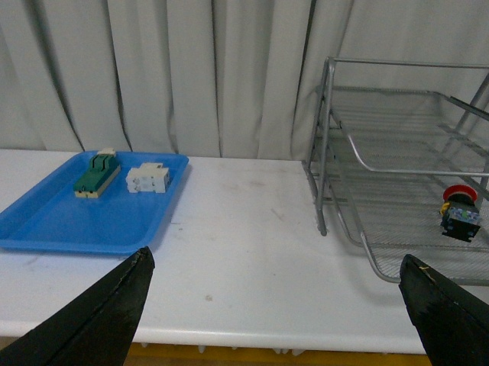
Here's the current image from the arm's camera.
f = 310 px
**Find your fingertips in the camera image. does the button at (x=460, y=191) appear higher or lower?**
The button at (x=460, y=191) is higher in the camera image.

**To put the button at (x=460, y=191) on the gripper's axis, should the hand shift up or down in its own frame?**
Go down.

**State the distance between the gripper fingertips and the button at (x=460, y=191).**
My estimate: 415 mm.

